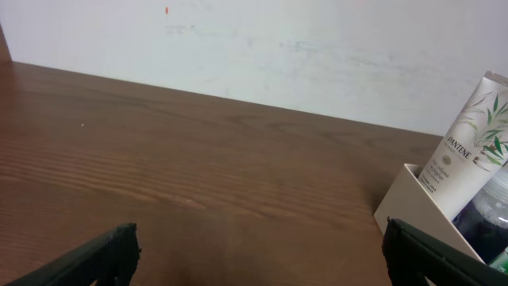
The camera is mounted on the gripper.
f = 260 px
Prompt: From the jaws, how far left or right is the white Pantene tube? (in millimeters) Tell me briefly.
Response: 197 millimeters to the right, roughly.

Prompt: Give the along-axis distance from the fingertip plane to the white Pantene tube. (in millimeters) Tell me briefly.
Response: Something like 137 millimeters.

